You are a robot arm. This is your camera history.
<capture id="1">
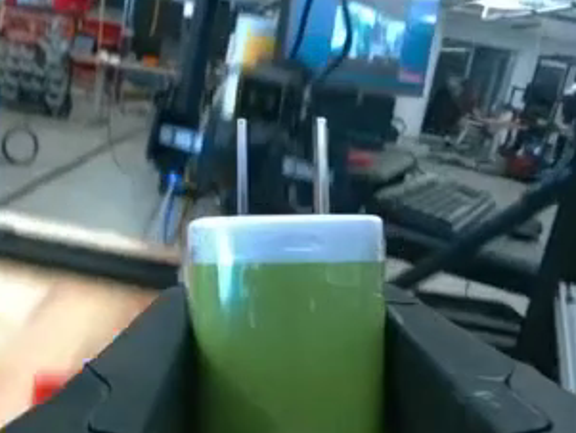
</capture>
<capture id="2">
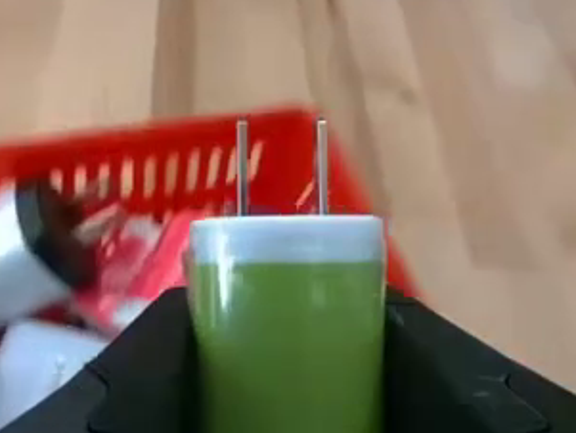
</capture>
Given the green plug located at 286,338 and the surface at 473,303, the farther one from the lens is the surface at 473,303.
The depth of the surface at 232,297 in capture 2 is 8 centimetres.
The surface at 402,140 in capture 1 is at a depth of 148 centimetres.
